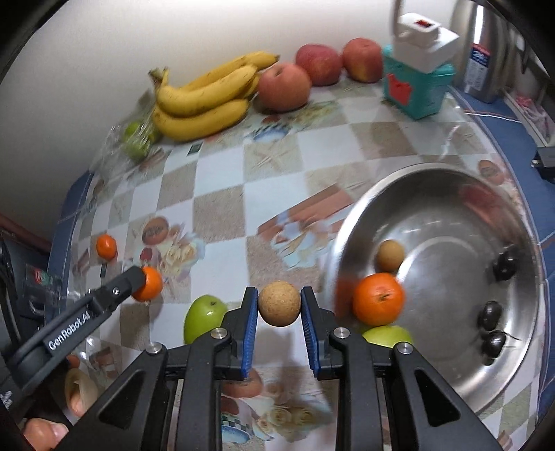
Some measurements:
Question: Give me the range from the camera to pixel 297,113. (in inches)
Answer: 9.8 in

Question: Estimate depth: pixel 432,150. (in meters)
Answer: 0.183 m

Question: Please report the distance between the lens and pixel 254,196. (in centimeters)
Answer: 21.8 cm

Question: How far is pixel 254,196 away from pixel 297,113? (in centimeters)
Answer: 13.6 cm

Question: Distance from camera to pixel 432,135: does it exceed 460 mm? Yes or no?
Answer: No

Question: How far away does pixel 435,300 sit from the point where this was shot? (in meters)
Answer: 0.141 m

